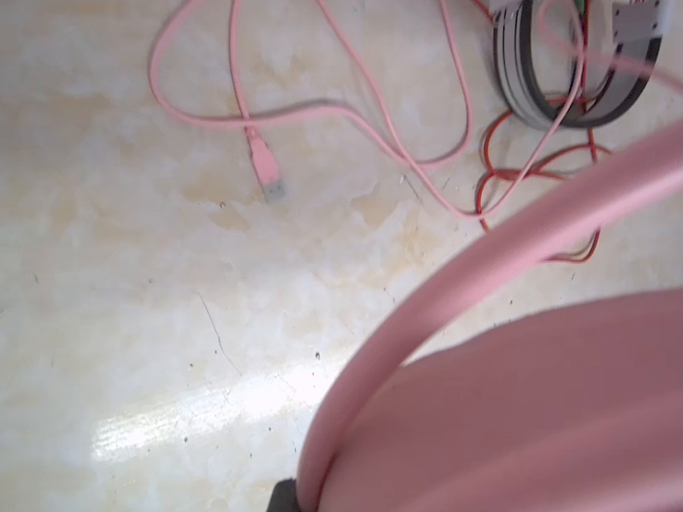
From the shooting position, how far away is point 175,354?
273 mm

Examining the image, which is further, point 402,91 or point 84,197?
point 402,91

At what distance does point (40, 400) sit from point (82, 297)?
6.2cm

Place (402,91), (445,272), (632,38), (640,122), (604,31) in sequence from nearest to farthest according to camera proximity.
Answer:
(445,272) < (402,91) < (632,38) < (604,31) < (640,122)

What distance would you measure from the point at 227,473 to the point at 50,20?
0.291 meters

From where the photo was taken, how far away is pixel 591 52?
424mm

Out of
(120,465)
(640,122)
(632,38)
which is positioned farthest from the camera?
(640,122)

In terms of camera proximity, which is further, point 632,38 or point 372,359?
point 632,38

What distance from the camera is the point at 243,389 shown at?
29.5cm

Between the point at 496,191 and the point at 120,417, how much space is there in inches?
13.36

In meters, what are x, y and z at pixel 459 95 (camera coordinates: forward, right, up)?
(0.362, 0.096, 0.124)

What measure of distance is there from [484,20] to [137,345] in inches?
14.20

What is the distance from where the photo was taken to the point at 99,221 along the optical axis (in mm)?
249

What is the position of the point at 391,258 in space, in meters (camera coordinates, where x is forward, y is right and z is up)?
(0.343, 0.038, -0.002)

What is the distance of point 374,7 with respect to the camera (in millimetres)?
324

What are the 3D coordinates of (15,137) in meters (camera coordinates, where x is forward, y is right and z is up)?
(0.228, -0.187, 0.063)

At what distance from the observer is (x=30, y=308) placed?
0.235 meters

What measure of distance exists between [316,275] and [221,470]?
0.146 meters

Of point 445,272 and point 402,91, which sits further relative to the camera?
point 402,91

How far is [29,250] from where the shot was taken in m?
0.234

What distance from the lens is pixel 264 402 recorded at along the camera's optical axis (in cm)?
30.2

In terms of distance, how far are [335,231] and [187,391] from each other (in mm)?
149

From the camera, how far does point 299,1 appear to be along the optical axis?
29.8cm
